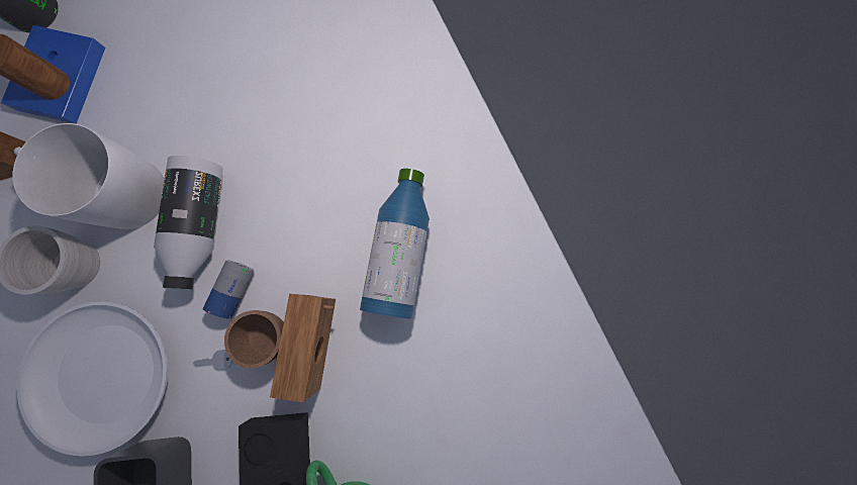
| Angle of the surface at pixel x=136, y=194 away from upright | 2 degrees |
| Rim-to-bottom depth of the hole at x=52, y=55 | 0.7 cm |
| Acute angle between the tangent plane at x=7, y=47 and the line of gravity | 90 degrees |
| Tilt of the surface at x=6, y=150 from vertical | 0 degrees |
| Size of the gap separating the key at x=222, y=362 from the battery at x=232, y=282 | 3.8 cm |
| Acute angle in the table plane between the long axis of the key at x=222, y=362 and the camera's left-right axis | 6 degrees |
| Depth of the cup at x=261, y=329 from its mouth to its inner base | 3.8 cm |
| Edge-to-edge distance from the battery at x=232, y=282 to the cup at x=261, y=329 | 1.5 cm |
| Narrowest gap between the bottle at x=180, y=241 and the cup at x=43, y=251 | 8.3 cm |
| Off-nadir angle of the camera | 9 degrees |
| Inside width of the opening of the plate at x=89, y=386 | 15.9 cm |
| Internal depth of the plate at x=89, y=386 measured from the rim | 2.0 cm |
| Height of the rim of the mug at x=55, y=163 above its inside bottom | 9.4 cm |
